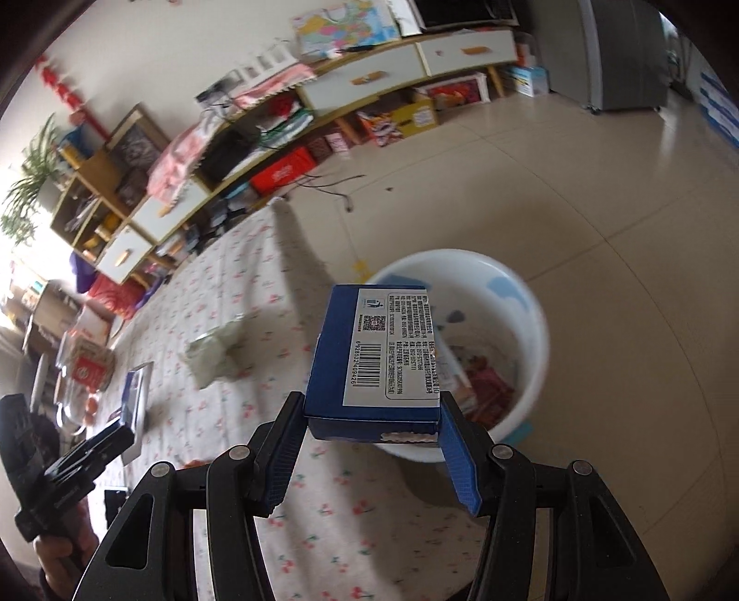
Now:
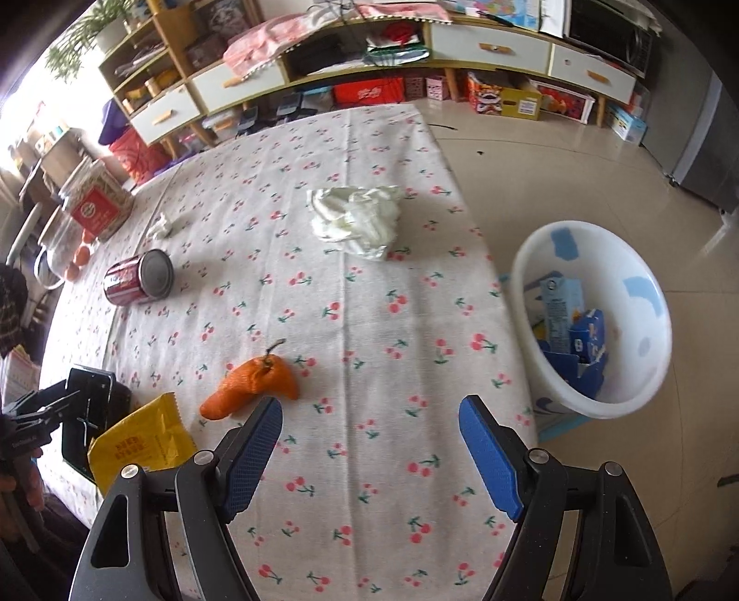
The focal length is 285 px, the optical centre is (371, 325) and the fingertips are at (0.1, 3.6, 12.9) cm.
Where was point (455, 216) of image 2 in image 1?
[283, 319]
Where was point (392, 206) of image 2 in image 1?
[218, 346]
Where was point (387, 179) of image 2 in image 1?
[242, 305]
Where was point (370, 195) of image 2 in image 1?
[203, 345]
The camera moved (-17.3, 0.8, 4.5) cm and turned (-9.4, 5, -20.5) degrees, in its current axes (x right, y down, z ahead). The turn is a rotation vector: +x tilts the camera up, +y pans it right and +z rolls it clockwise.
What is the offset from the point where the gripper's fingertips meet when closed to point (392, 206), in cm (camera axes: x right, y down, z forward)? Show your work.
Same point in image 1: (218, 346)
Lens distortion: too large to triangulate
Depth by eye ≈ 17.8 cm
Right of the camera ≈ 1.4 cm
Down from the camera ≈ -7.9 cm
Offset = (right, down, depth) − fingertips = (1.4, -7.9, 17.8) − (0.1, 3.6, 12.9) = (1.3, -11.5, 4.9) cm
Between the fingers? no
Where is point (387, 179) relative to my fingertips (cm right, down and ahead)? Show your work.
Same point in image 1: (242, 305)
Lens distortion: too large to triangulate
Depth by eye ≈ 25.0 cm
Right of the camera ≈ 1.5 cm
Down from the camera ≈ -14.1 cm
Offset = (right, down, depth) − fingertips = (1.5, -14.1, 25.0) − (0.1, 3.6, 12.9) = (1.4, -17.7, 12.1) cm
Between the fingers? no
